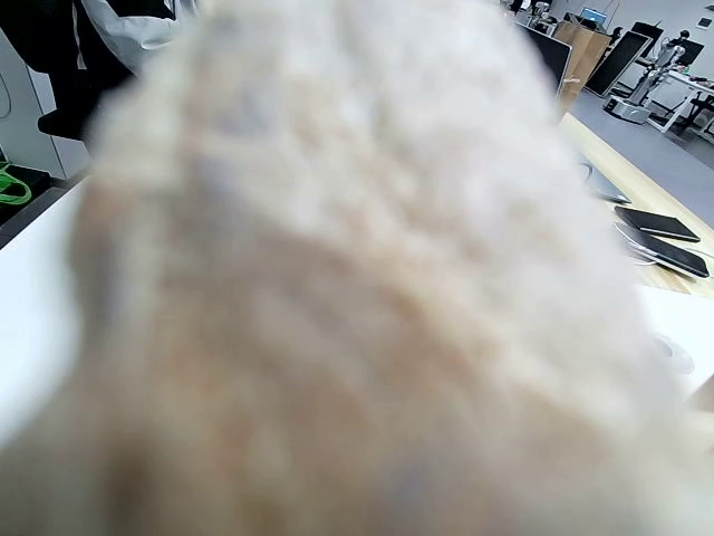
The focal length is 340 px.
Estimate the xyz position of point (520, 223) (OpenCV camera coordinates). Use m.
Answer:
(0.039, -0.013, 0.080)

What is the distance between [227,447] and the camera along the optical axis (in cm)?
6.8

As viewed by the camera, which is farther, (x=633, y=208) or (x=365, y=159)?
(x=633, y=208)

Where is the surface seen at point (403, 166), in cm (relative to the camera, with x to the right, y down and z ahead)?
(1.2, -2.7, 8.3)

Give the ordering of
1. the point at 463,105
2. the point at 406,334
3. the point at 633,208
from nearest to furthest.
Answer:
the point at 406,334 → the point at 463,105 → the point at 633,208

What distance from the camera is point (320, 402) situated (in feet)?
0.222

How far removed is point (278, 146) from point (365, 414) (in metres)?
0.069

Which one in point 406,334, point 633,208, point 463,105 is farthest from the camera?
point 633,208

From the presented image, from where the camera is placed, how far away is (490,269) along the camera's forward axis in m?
0.075

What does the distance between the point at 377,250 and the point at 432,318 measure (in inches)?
0.76

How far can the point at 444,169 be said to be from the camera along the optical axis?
82 mm

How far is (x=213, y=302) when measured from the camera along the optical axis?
8.0 centimetres

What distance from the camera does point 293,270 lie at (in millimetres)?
78

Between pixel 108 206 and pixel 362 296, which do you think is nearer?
pixel 362 296

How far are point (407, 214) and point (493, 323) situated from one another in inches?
1.21

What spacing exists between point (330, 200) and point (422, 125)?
30 mm

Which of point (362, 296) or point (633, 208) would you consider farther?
point (633, 208)

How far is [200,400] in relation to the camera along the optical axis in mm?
72

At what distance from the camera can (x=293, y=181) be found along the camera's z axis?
0.085 meters

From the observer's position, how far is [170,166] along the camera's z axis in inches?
3.73

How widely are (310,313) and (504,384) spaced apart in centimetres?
4.1

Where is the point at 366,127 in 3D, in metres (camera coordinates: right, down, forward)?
(0.003, -0.038, 0.087)

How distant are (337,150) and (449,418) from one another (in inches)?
2.61
